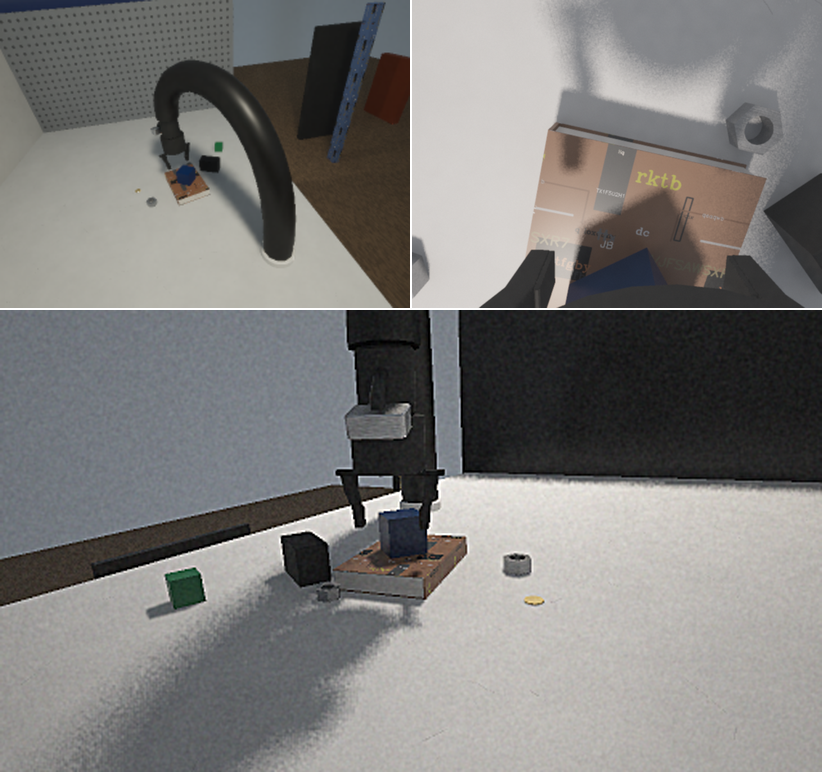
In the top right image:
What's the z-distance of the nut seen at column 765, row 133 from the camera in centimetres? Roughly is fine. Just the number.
18
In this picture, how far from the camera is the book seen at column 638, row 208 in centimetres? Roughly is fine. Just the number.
17
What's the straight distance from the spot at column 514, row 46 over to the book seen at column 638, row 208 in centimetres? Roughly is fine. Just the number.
11
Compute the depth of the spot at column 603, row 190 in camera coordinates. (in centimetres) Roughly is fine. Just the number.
17
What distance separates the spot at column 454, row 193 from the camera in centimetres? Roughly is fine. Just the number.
19
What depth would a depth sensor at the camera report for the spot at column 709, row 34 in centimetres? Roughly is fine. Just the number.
17
